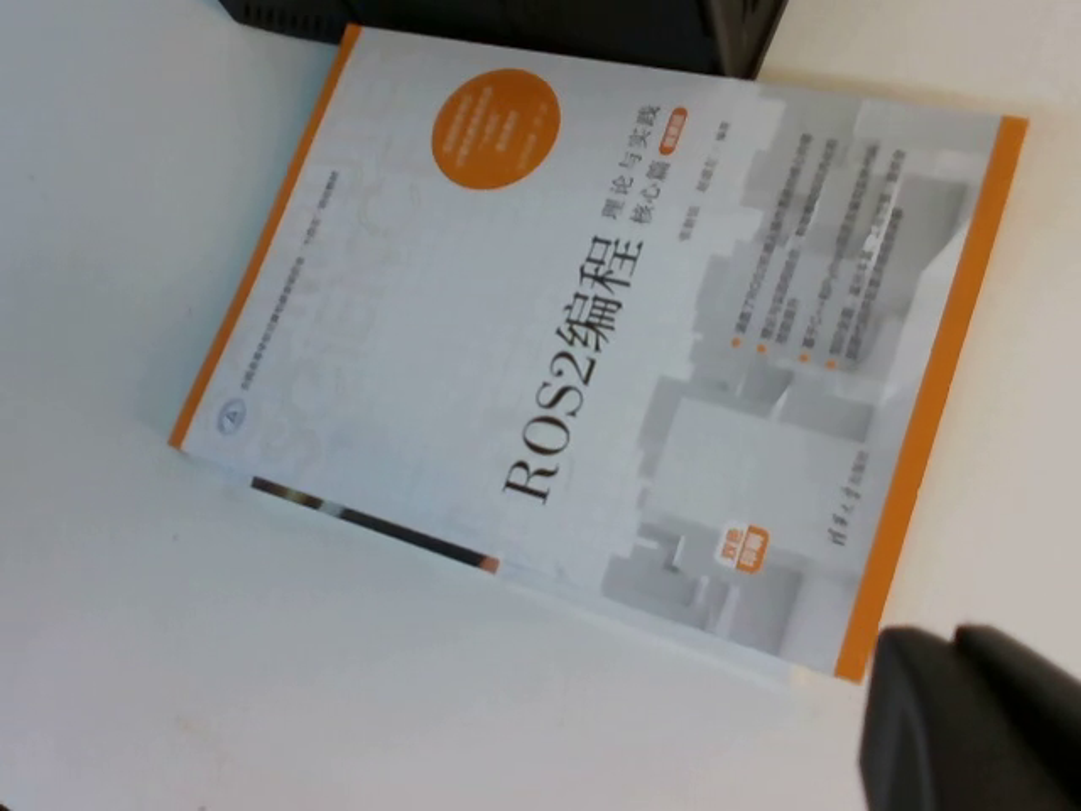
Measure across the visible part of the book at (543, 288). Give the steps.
Physical size ≈ 26.1 cm
Opposite edges: (273, 208), (942, 408)
Size in the image = √((942 - 273)² + (408 - 208)²) = 698 px
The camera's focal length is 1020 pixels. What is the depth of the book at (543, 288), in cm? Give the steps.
Depth = focal length · physical size / size in the image = 1020 · 26.1 / 698 = 38.1 cm
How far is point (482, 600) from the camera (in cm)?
36.8
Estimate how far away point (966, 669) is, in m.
0.102
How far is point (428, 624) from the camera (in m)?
0.372
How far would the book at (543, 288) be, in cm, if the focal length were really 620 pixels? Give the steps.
Depth = focal length · physical size / size in the image = 620 · 26.1 / 698 = 23.2 cm
